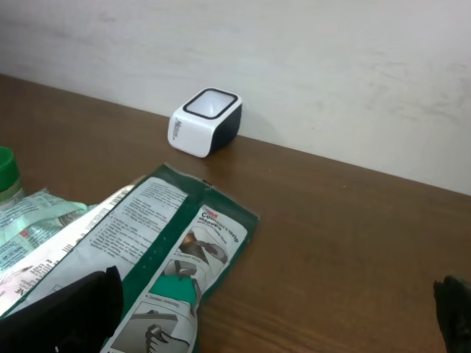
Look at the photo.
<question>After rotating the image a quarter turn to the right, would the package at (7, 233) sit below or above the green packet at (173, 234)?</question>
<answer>above</answer>
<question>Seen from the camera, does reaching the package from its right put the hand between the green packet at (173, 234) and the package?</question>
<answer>yes</answer>
